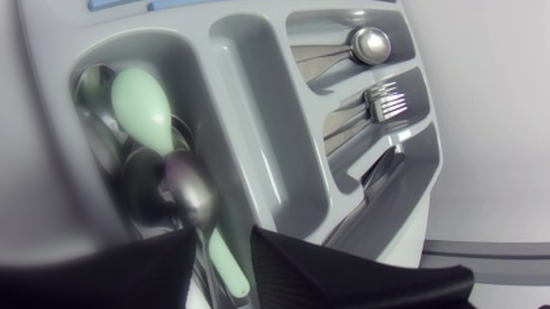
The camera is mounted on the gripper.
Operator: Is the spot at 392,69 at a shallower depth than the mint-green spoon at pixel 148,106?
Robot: No
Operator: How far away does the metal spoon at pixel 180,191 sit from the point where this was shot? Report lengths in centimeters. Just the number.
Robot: 12.7
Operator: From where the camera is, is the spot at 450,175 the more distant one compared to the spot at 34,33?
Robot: Yes
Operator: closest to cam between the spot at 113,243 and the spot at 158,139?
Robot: spot at 113,243
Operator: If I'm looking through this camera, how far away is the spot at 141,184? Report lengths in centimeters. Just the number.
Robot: 11.6
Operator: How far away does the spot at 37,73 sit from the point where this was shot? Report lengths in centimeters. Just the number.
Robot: 8.2
